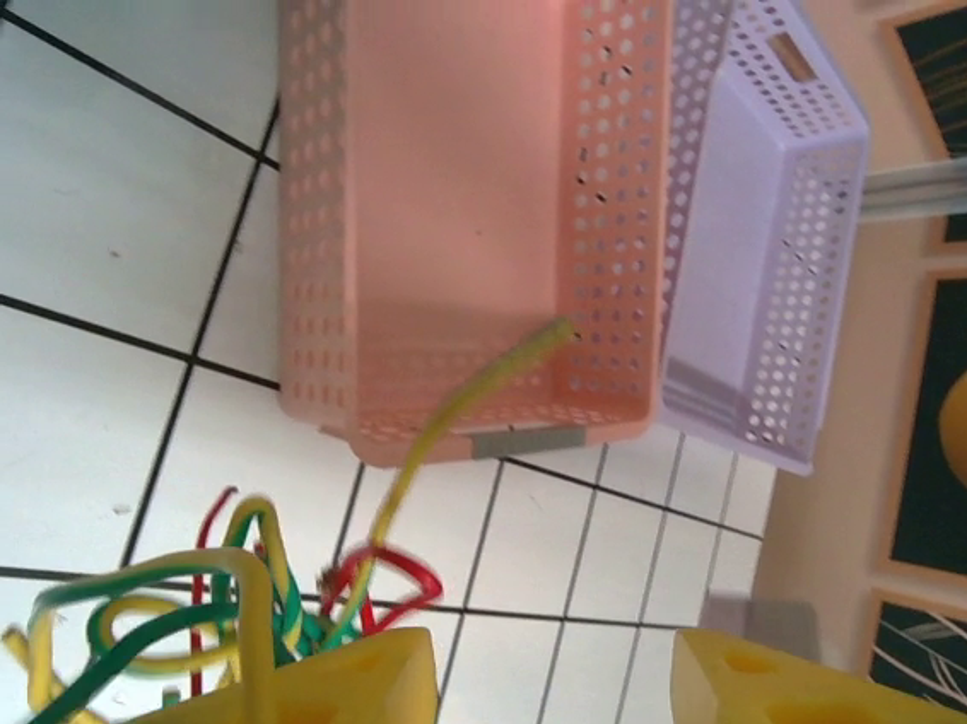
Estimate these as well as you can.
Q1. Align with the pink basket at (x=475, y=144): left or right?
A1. Left, that's it.

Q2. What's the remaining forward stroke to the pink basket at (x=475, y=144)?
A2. Approximately 35.9 centimetres.

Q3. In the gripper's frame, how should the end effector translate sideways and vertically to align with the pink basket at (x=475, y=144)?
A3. It's 4.4 centimetres to the left and 3.8 centimetres up in the gripper's frame.

